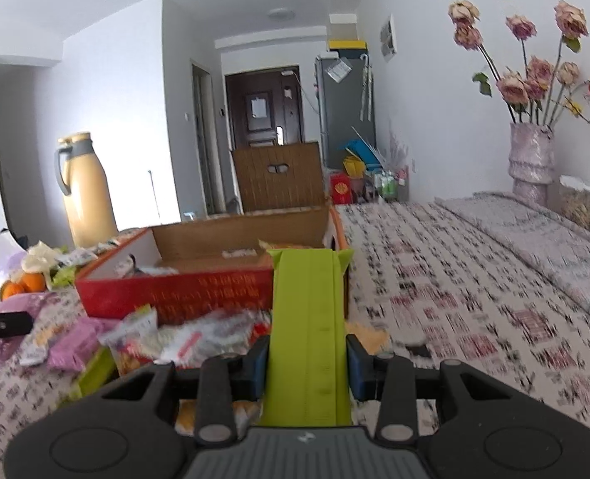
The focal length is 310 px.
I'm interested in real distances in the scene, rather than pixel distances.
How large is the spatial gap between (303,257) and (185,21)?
3988 mm

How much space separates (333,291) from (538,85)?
69.0 centimetres

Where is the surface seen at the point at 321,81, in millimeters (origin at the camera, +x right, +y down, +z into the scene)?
(260, -1647, 2912)

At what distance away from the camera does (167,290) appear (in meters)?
0.30

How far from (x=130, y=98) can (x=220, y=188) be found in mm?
1962

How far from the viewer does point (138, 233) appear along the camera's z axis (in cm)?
48.2

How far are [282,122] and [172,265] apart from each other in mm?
4638

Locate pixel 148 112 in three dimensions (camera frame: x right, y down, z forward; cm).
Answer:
(-141.1, -125.5, 258.1)

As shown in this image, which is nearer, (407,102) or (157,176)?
(407,102)

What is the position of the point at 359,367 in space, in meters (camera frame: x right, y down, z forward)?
(0.021, 0.042, 0.095)

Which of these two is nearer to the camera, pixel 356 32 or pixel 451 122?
pixel 451 122

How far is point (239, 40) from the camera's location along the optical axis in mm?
3990

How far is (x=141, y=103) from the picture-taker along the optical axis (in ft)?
8.36

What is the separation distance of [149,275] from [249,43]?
16.166ft

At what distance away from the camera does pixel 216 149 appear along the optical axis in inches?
162.38

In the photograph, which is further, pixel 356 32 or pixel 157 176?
pixel 356 32

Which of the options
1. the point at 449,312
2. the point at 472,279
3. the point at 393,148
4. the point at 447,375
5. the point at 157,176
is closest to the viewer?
the point at 447,375

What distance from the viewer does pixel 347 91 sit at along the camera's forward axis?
2921 mm

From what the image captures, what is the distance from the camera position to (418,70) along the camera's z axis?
1.60m

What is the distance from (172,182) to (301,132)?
260.3 centimetres

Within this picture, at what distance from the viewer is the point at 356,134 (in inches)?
120.80

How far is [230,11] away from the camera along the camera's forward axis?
10.038 feet

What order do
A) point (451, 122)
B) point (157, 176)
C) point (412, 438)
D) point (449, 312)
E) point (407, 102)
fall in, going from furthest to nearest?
point (157, 176)
point (407, 102)
point (451, 122)
point (449, 312)
point (412, 438)
